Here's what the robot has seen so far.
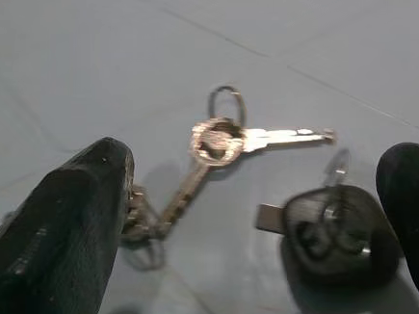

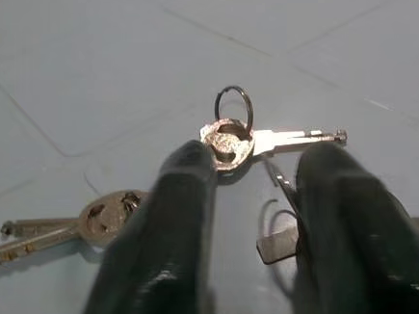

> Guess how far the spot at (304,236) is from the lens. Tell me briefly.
About 111 mm from the camera.
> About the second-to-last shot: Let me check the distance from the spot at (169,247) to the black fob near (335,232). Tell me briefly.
About 50 mm, straight-line.
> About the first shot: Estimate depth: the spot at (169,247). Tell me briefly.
It's roughly 122 mm from the lens.
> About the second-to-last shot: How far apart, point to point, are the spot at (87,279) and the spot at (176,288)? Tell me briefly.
It's about 43 mm.
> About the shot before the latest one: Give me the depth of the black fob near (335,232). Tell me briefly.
About 105 mm.
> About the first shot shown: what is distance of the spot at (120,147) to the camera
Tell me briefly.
It's about 97 mm away.
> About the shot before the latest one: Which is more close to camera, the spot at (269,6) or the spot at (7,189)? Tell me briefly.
That would be the spot at (7,189).
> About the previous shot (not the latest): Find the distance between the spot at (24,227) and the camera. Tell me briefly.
That's 64 mm.
